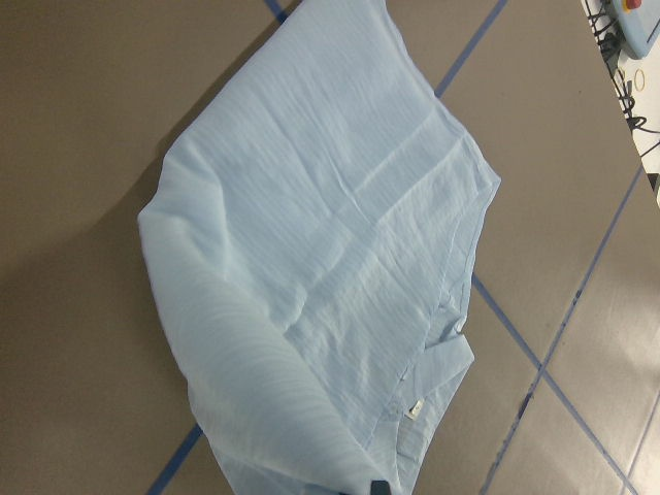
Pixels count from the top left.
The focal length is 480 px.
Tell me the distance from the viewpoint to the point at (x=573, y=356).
718 mm
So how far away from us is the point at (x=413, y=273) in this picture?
497 mm
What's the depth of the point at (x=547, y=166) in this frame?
633 mm
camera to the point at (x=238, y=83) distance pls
370 mm
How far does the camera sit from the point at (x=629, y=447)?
870 mm
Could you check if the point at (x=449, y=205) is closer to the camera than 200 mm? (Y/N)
N
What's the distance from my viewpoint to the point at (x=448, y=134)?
513 mm
